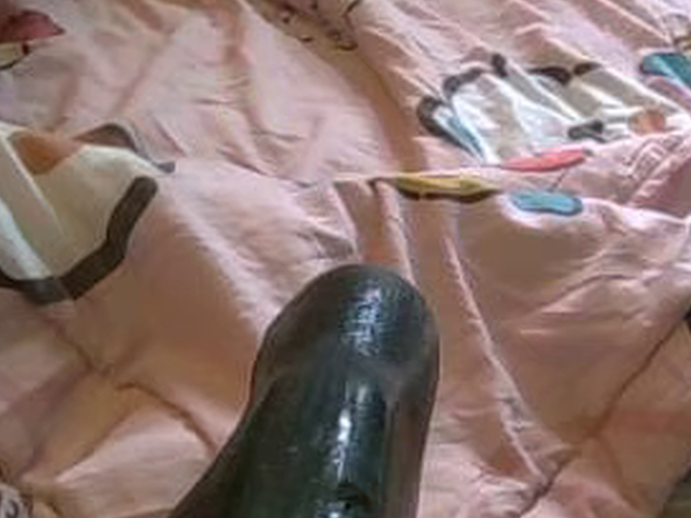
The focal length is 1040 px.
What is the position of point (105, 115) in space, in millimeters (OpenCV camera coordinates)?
(-129, -78, 585)

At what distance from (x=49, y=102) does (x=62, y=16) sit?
0.110 metres

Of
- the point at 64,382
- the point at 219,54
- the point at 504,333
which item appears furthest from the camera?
the point at 219,54

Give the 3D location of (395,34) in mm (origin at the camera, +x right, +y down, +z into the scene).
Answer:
(33, -149, 683)

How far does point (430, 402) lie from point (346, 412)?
25 millimetres

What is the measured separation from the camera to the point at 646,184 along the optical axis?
1.807 feet

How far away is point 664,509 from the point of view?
424 millimetres

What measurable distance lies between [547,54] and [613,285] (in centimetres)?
32.8

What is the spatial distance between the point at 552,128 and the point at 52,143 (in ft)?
1.085

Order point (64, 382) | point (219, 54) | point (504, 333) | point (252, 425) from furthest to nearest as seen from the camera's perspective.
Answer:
point (219, 54), point (504, 333), point (64, 382), point (252, 425)

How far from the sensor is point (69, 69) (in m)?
0.627

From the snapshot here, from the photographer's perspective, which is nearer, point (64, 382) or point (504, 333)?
point (64, 382)

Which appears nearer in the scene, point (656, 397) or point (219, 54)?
point (656, 397)

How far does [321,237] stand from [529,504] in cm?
14.0

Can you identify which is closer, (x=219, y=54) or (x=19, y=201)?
(x=19, y=201)

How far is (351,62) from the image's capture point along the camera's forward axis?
26.79 inches

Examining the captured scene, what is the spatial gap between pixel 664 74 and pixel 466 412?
0.415 meters

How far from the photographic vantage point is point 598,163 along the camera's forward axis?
1.817ft

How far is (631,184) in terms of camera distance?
0.546 m

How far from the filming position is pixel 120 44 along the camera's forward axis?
2.174 ft

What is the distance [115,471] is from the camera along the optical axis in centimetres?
35.8

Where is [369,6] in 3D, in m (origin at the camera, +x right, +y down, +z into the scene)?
(0.017, -0.172, 0.705)

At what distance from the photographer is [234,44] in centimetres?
68.0
